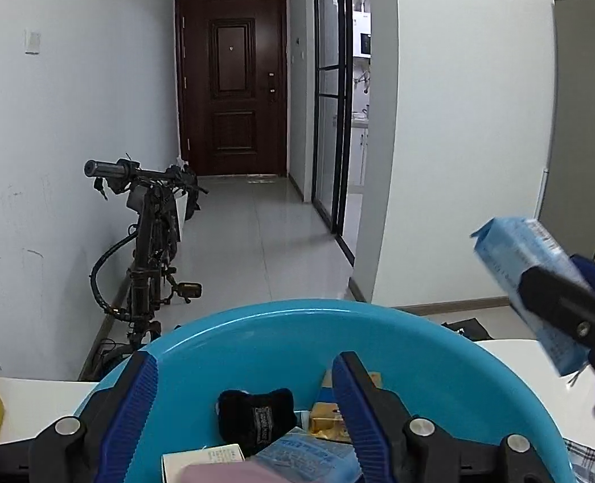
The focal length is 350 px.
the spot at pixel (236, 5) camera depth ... 3.13 m
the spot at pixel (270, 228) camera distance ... 2.65 m
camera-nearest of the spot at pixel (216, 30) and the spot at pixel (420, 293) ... the spot at pixel (420, 293)
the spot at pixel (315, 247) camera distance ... 2.39 m
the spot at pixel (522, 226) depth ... 0.14 m
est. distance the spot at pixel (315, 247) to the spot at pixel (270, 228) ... 0.43 m
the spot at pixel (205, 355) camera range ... 0.27 m
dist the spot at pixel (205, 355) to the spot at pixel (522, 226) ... 0.24 m
